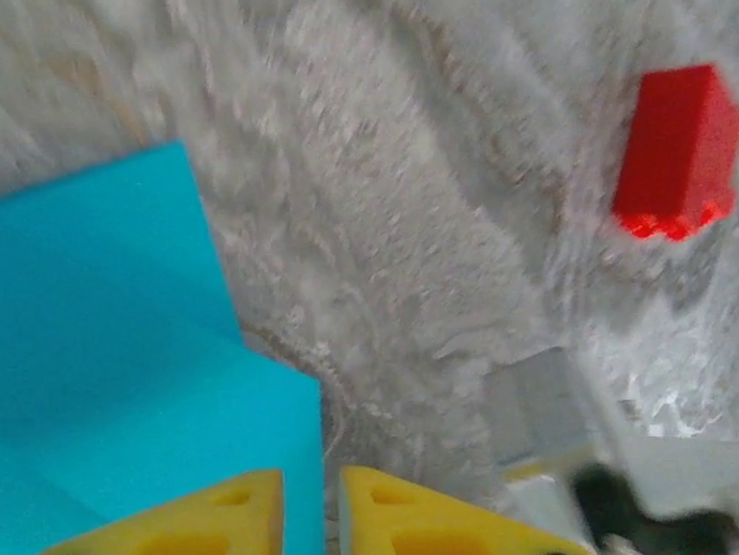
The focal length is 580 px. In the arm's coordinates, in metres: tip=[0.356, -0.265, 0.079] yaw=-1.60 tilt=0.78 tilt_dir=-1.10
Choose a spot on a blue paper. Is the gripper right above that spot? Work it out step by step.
Blue paper: at (135, 407)
Spot straight below the gripper: (170, 424)
Gap right in the image: about -0.008 m
Gap up in the image: about 0.006 m
Image right, in the arm's axes = (cos(yaw), sin(yaw)) = (cos(-1.60), sin(-1.60)) = (-0.029, -1.000)
Image up, in the arm's axes = (-sin(yaw), cos(yaw)) = (1.000, -0.029)
Move = gap right * image right + gap up * image up = -0.008 * (-0.029, -1.000) + 0.006 * (1.000, -0.029) = (0.006, 0.008) m
Target = tip + move = (0.356, -0.265) + (0.006, 0.008) = (0.362, -0.257) m
Length of the move = sqrt(0.006^2 + 0.008^2) = 0.010 m
Lined up (within 0.02 m)? 0.010 < 0.02, so yes
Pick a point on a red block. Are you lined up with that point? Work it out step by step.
Red block: at (675, 183)
Spot straight below the gripper: (170, 424)
Gap right in the image: about 0.254 m
Gap up in the image: about 0.063 m
Image right, in the arm's axes = (cos(yaw), sin(yaw)) = (cos(-1.60), sin(-1.60)) = (-0.029, -1.000)
Image up, in the arm's axes = (-sin(yaw), cos(yaw)) = (1.000, -0.029)
Move = gap right * image right + gap up * image up = 0.254 * (-0.029, -1.000) + 0.063 * (1.000, -0.029) = (0.056, -0.256) m
Target = tip + move = (0.356, -0.265) + (0.056, -0.256) = (0.412, -0.521) m
Length of the move = sqrt(0.056^2 + (-0.256)^2) = 0.262 m
Lined up (within 0.02 m)? 0.262 >= 0.02, so no
